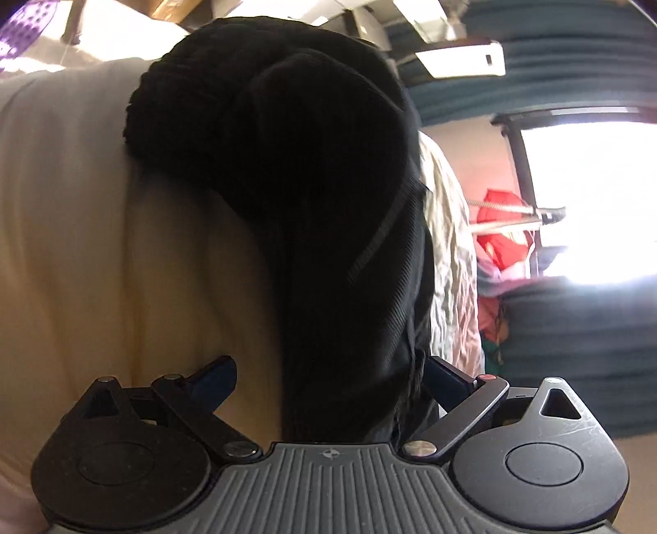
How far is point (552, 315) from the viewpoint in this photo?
154.5cm

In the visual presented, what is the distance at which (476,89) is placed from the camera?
1330 mm

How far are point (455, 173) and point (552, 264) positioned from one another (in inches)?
34.94

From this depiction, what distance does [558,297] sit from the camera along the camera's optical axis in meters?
1.404

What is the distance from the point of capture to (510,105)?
4.210 feet

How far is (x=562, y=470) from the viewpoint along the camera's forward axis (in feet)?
0.138

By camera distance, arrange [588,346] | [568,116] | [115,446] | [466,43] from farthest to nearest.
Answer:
[588,346]
[568,116]
[466,43]
[115,446]

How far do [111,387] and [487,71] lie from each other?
5.104 feet

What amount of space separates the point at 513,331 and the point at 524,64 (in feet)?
5.475

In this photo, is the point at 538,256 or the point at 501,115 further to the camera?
the point at 538,256

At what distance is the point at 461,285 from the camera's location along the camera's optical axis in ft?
1.995

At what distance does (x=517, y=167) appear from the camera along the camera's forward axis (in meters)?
1.507

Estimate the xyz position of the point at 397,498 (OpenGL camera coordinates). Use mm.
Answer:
(12, -39, -46)

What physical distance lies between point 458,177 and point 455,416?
6.175ft

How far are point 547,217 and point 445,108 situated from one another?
0.887 meters

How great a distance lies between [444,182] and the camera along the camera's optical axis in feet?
1.741

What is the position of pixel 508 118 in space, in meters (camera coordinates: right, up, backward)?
(1.063, 1.003, -1.407)

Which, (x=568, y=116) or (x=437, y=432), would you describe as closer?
(x=437, y=432)

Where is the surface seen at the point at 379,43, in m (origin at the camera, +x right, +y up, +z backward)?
(0.226, 1.140, -1.094)

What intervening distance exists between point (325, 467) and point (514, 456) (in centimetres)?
4.2

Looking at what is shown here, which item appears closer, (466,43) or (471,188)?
(466,43)

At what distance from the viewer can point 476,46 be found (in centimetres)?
77.3

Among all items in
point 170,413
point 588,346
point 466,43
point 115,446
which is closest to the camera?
point 115,446
